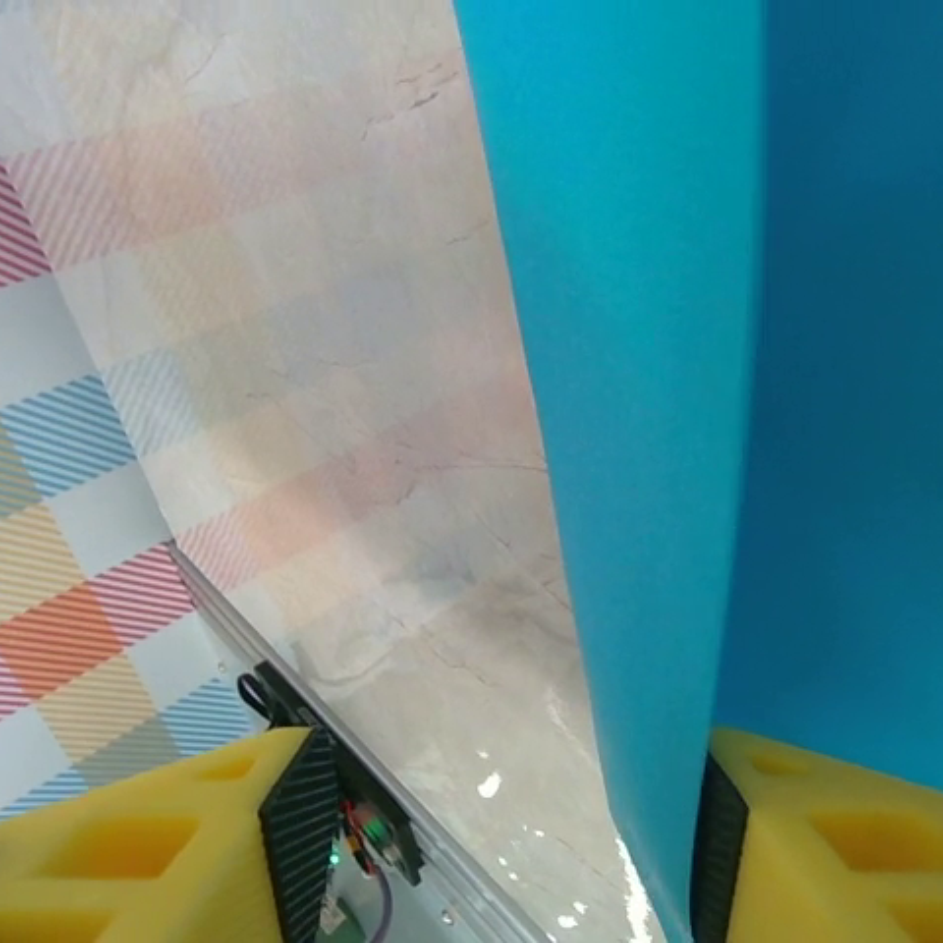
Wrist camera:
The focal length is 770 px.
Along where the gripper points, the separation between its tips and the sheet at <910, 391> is 2.5 cm.
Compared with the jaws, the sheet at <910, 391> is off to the right.
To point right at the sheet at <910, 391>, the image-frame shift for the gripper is up.
